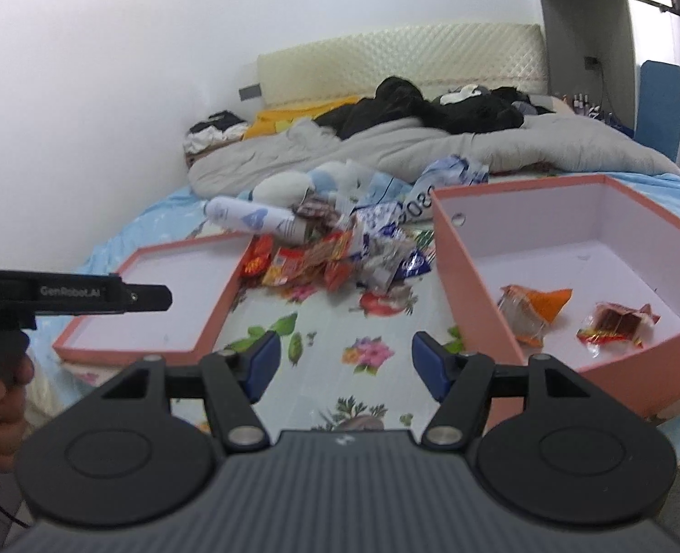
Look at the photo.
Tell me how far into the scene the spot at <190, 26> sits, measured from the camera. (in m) 1.736
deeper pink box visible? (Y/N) Y
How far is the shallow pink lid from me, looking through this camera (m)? 0.478
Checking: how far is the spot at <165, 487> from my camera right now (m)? 0.041
